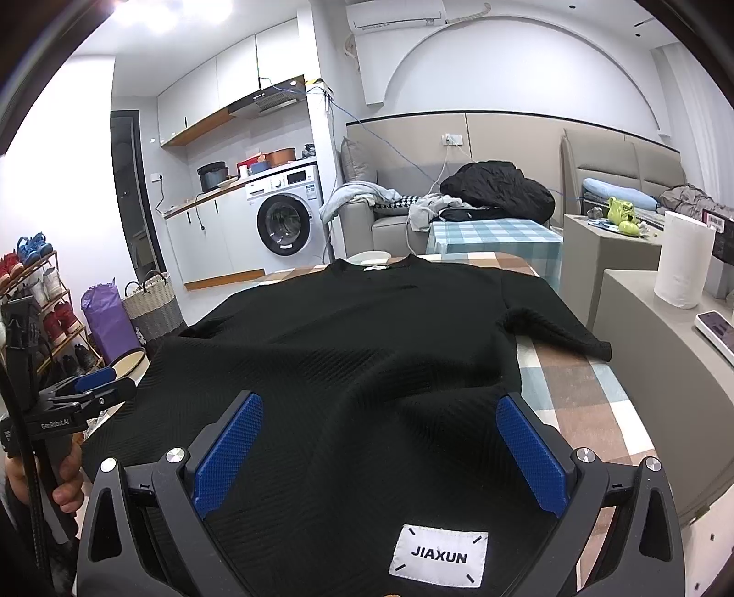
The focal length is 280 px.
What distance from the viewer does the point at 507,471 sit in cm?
15.7

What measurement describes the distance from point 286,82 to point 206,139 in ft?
4.758

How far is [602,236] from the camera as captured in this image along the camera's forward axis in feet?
1.922

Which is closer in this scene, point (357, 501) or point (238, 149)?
point (357, 501)

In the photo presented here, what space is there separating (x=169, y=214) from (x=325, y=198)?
6.761 ft

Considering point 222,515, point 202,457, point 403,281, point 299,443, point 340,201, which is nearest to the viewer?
point 202,457

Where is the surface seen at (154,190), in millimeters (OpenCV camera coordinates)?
(-2643, -1470, 2249)

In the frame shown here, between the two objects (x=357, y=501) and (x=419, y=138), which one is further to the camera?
(x=419, y=138)

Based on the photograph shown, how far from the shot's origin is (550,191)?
90.41 inches

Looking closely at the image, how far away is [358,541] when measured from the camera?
0.427ft

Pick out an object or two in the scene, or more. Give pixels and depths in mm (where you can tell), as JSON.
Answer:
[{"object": "white JIAXUN label", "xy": [438, 556]}, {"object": "washing machine", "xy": [287, 221], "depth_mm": 2302}, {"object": "checked table", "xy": [592, 400], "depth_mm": 198}]

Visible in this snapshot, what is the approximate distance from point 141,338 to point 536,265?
227.9 centimetres

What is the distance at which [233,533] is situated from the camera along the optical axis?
12.6 centimetres

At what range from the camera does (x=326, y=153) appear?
1.932 metres

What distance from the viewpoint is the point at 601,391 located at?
203 millimetres

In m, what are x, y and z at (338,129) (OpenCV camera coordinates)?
(-0.355, -1.588, 1.989)

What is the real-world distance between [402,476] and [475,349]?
16.8 cm

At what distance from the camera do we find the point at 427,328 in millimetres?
346
